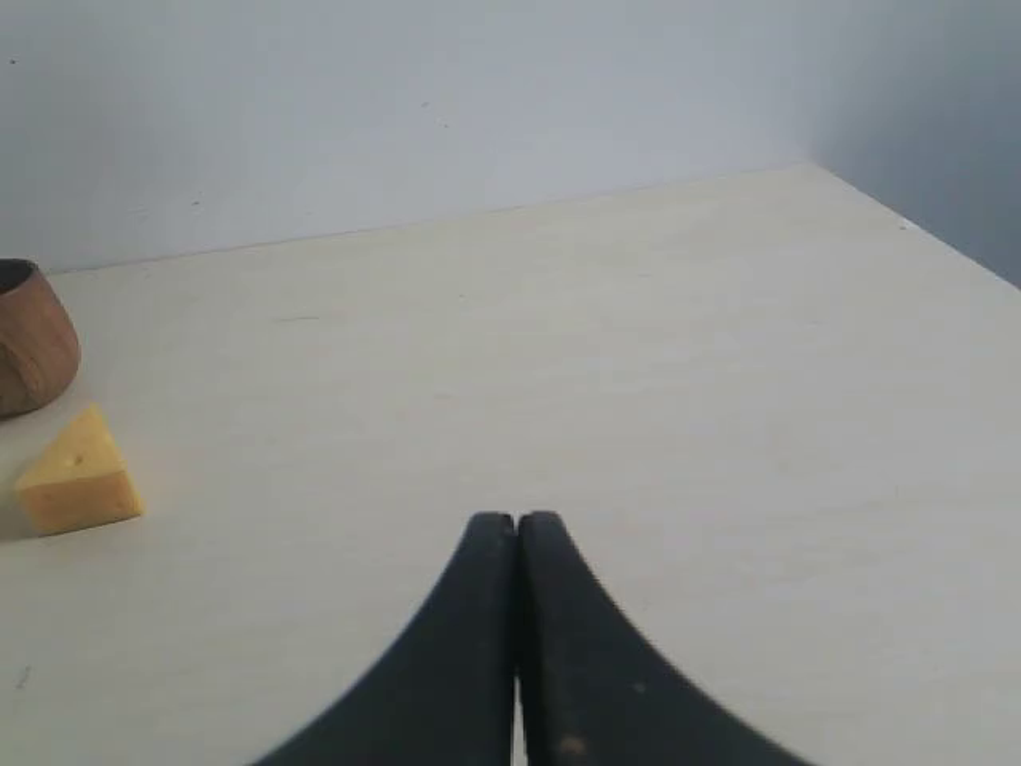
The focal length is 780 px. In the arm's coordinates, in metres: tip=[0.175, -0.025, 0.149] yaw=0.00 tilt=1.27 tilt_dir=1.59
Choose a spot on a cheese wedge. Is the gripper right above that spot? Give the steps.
Cheese wedge: at (77, 473)
Where the gripper would land: below the picture
Gap right in the picture ≈ -0.213 m
Gap up in the picture ≈ 0.189 m
Picture right, in the arm's axes = (cos(yaw), sin(yaw)) = (cos(0.00), sin(0.00)) = (1.000, 0.000)
Picture up, in the arm's axes = (-sin(yaw), cos(yaw)) = (0.000, 1.000)
Move = gap right * picture right + gap up * picture up = -0.213 * (1.000, 0.000) + 0.189 * (0.000, 1.000) = (-0.213, 0.189) m
New position = tip + move = (0.175, -0.025) + (-0.213, 0.189) = (-0.038, 0.164) m
Length of the move = sqrt((-0.213)^2 + 0.189^2) = 0.285 m
Lined up (within 0.02 m)? 0.285 >= 0.02, so no
